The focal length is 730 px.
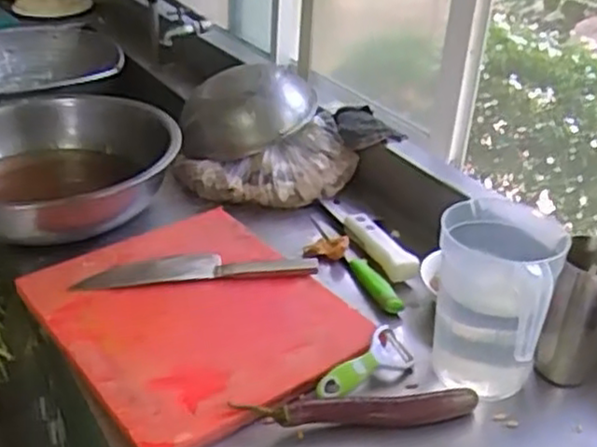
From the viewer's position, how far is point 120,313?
0.982 m

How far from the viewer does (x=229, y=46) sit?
1.651 m

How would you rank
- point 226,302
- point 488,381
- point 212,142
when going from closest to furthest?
point 488,381, point 226,302, point 212,142

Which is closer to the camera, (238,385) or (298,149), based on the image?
(238,385)

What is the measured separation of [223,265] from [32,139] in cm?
52.8

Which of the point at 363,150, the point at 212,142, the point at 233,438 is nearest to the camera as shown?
the point at 233,438

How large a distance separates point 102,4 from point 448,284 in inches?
75.68

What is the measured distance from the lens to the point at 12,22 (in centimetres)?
214.5

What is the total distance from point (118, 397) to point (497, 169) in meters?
1.275

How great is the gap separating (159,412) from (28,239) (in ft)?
1.408

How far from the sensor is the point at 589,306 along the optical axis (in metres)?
0.856

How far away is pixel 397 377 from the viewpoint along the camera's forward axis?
92.6cm

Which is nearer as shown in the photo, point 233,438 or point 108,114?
point 233,438

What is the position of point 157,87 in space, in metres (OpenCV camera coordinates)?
(-0.353, -0.341, 1.811)

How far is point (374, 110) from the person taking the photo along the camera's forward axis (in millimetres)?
1331

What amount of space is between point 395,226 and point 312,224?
141 mm

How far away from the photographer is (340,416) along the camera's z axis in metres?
0.840

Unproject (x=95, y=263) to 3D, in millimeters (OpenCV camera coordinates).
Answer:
(-301, 59, 1081)

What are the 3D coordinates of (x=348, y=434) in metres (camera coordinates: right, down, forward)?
(0.056, 0.239, 0.836)

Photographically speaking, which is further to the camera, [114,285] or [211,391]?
[114,285]

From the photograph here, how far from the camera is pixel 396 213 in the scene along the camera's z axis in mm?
1232

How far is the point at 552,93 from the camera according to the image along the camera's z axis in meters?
1.709

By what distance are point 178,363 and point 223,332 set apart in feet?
0.258
